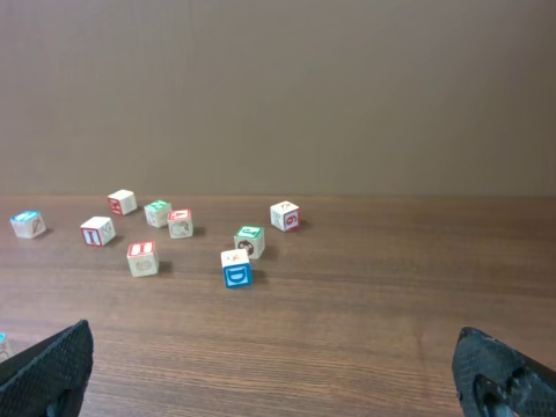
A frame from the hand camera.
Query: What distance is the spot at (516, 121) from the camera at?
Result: About 54.2 cm from the camera.
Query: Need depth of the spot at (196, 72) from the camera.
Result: Its depth is about 57.1 cm.
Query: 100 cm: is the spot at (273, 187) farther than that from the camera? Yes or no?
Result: no
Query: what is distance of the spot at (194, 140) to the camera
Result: 62.3 cm, roughly.
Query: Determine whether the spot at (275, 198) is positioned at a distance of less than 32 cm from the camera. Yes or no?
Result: no
